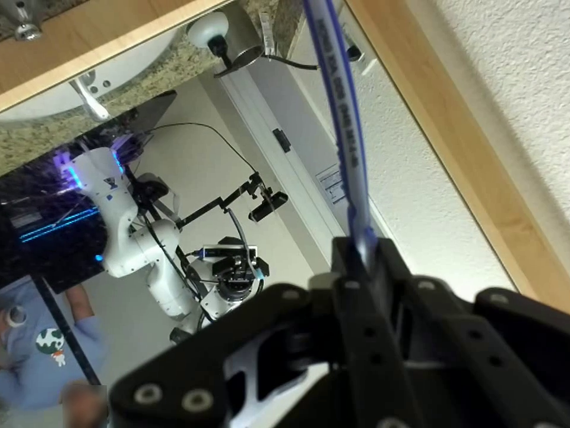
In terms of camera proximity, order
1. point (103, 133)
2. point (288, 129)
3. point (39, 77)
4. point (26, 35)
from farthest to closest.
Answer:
point (288, 129) → point (103, 133) → point (39, 77) → point (26, 35)

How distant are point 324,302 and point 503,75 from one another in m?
0.519

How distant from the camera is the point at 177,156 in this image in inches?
87.30

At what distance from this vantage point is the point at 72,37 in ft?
1.695

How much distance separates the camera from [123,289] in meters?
2.662

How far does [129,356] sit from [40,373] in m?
0.611

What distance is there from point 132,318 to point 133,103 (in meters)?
1.923

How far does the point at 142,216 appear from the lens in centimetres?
141.8

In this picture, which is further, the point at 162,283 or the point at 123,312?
the point at 123,312

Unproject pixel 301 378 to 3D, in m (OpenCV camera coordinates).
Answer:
(0.005, 0.047, 0.125)

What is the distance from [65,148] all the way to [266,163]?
1.053 metres

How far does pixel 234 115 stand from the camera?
2.202 meters

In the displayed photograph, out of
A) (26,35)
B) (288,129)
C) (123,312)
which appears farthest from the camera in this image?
(123,312)

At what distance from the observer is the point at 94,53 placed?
52.0cm

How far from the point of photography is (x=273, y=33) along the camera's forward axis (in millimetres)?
1099

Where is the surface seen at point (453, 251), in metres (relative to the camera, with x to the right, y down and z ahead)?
(0.361, 0.081, 0.930)

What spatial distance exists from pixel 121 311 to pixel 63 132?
1.878m

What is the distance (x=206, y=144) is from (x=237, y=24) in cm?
143.4

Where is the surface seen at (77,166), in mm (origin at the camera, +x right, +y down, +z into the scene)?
(-638, -145, 1350)

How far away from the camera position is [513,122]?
552mm

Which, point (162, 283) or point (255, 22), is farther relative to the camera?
point (162, 283)

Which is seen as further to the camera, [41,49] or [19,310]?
[19,310]

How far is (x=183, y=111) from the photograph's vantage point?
219.1cm
